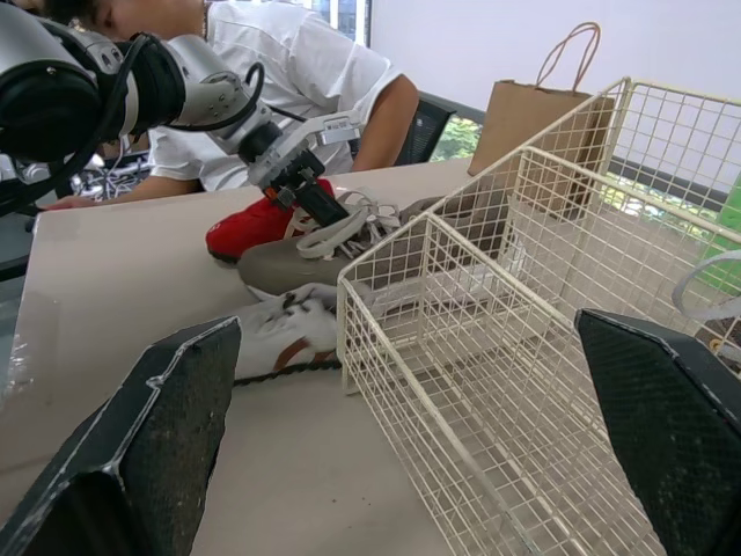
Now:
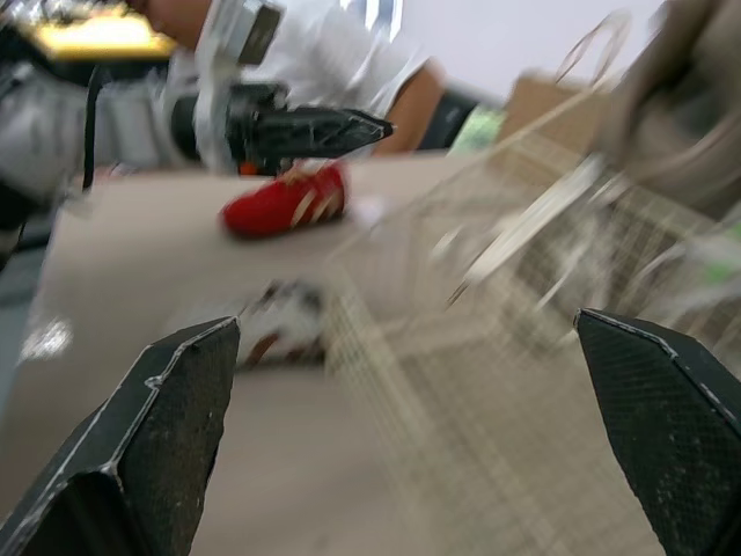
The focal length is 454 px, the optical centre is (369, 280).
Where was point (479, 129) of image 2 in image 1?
[459, 136]
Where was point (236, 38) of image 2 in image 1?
moved
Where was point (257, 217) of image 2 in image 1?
[246, 233]
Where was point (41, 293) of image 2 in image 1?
[18, 325]
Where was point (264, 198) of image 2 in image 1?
[253, 214]
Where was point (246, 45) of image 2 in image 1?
moved
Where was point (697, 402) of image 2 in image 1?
on the gripper
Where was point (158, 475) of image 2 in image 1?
on the gripper
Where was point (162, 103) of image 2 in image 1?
moved
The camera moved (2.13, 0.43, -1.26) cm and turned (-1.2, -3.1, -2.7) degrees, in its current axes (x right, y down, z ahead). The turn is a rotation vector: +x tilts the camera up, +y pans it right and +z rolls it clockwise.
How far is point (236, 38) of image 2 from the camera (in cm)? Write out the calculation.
Match in image 1: it moved, so can't triangulate
Depth by eye ≈ 28.4 cm
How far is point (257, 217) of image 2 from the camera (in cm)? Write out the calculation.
Match in image 1: (246, 233)
Lens distortion: small
With the camera's turn undone = (246, 233) rotated by (1.2, 3.1, 2.7) degrees = (274, 219)
Disparity in x = 274 - 257 = 17 px
Pixels from centre = 274 - 369 = -95 px
Depth = (focal length * move right - pixels from centre * move ahead) / disparity = (454 * 2.13 - (-95) * (-1.26)) / 17 = (967.02 - 119.7) / 17 = 847.32 / 17 = 49.8 cm
